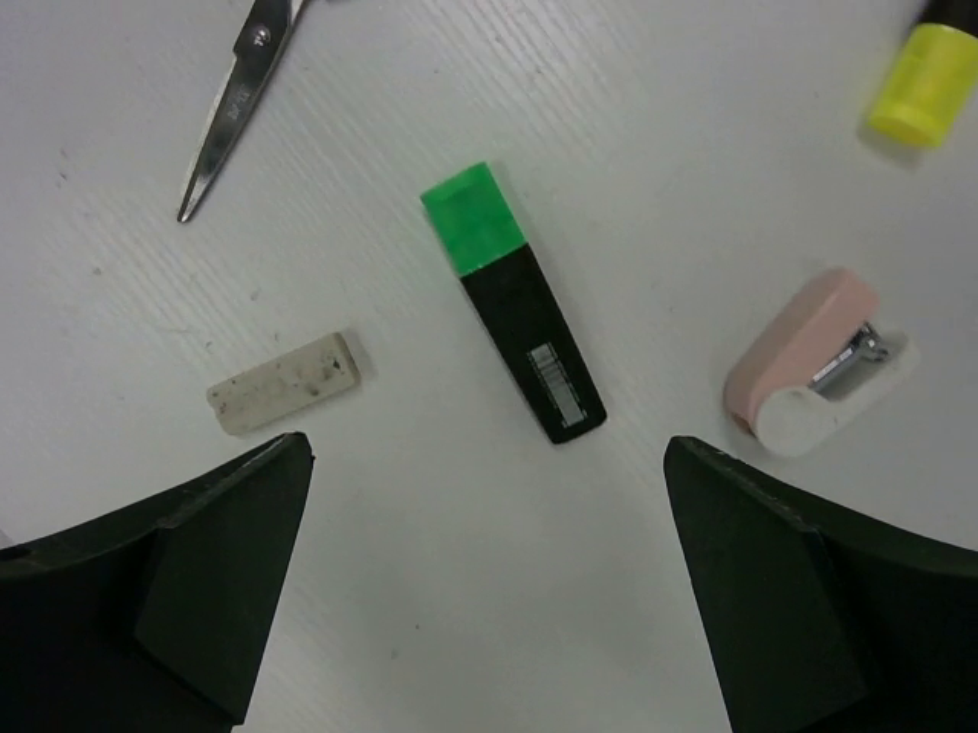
Which way would you flick the beige eraser, left or right from the camera's view, to shrink its gap to the green highlighter at (494, 260)?
right

The beige eraser is not as close as the green highlighter at (494, 260) to which side edge of the photo, left or right?
right

